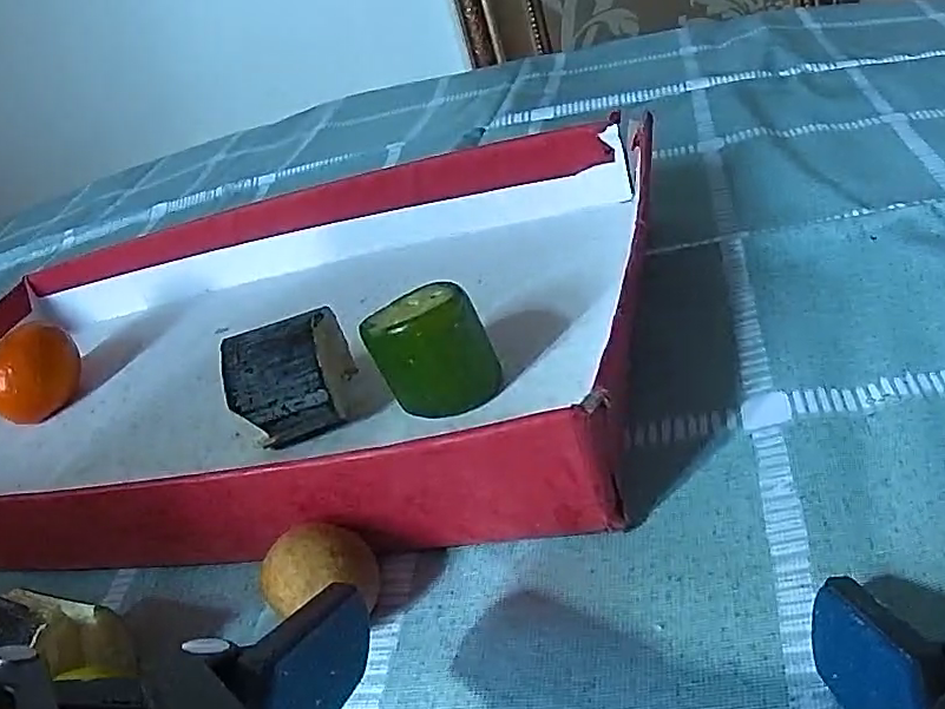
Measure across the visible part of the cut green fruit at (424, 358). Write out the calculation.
Real size ~ 3.1 cm
Opposite edges: (384, 378), (484, 329)
Size in pixels = sqrt((484 - 384)**2 + (378 - 329)**2) = 111 px
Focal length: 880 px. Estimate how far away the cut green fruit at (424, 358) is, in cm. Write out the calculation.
Depth = focal length * real size / size in pixels = 880 * 3.1 / 111 = 24.6 cm
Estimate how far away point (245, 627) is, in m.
0.195
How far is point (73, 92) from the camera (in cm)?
84.3
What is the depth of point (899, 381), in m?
0.219
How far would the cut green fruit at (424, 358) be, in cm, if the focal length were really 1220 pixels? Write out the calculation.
Depth = focal length * real size / size in pixels = 1220 * 3.1 / 111 = 34.1 cm
